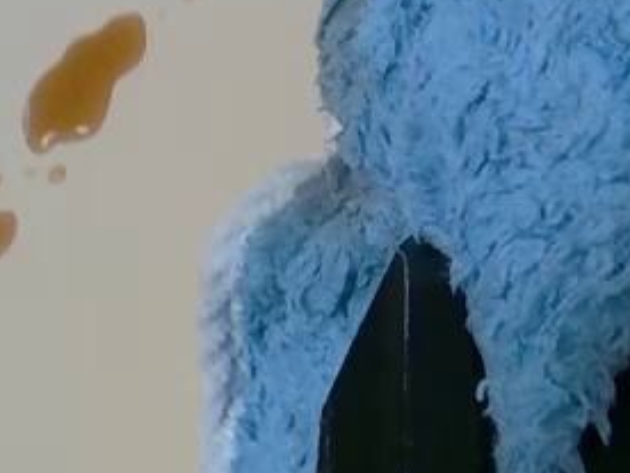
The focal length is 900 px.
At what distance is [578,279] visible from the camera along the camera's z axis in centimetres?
8.9

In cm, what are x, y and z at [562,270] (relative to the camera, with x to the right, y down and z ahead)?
(2.5, 0.4, 9.0)

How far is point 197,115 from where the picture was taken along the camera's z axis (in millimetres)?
212

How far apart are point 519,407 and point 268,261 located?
0.044m

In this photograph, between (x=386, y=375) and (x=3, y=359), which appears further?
(x=3, y=359)

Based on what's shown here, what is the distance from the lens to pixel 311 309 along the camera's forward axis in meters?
0.118

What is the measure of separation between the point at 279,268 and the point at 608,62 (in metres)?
0.051

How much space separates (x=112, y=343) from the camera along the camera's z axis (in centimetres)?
19.5

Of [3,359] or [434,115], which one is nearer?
[434,115]

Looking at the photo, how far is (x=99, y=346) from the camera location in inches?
7.72

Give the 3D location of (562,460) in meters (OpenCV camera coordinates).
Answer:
(0.023, 0.021, 0.083)

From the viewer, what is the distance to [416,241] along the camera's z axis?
0.107 metres

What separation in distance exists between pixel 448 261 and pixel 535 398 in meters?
0.022

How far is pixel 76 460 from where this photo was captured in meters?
0.187

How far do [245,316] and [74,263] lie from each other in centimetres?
9.9

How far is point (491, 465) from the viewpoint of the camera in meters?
0.085

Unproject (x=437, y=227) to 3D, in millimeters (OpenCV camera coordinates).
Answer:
(14, -1, 103)

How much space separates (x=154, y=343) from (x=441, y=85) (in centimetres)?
10.6

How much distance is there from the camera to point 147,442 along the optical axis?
18.2 centimetres
